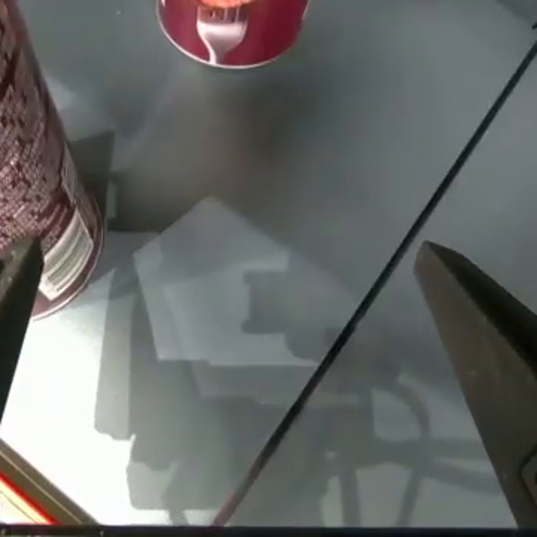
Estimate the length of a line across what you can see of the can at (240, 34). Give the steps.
Actual size ≈ 6.0 cm
Edges: (164, 34), (297, 34)
Size in the image = 297 − 164 = 133 px
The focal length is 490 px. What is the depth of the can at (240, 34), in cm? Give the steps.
Distance from the camera = focal length × actual size / size in the image = 490 × 6.0 / 133 = 22.1 cm
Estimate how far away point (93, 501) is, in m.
0.177
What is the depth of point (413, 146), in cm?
22.8
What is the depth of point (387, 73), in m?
0.239
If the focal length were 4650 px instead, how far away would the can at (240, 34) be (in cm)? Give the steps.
Distance from the camera = focal length × actual size / size in the image = 4650 × 6.0 / 133 = 209.8 cm
